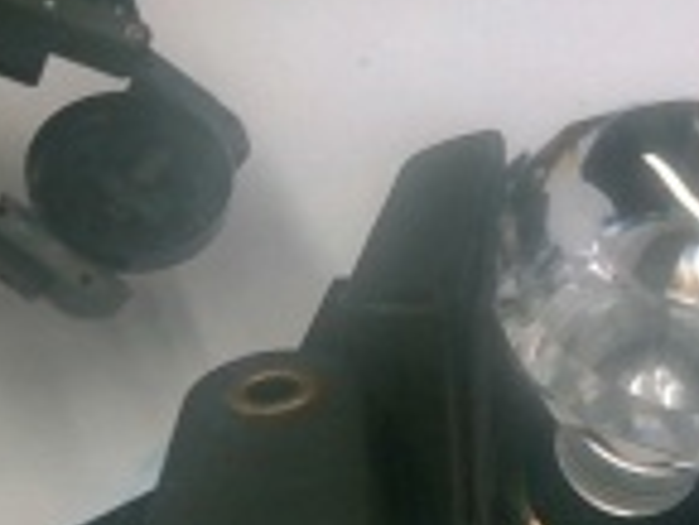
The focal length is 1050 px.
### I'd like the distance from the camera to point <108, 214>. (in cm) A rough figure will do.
31 cm

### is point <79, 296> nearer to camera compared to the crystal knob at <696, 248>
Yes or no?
no

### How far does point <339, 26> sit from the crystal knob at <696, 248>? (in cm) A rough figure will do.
41 cm

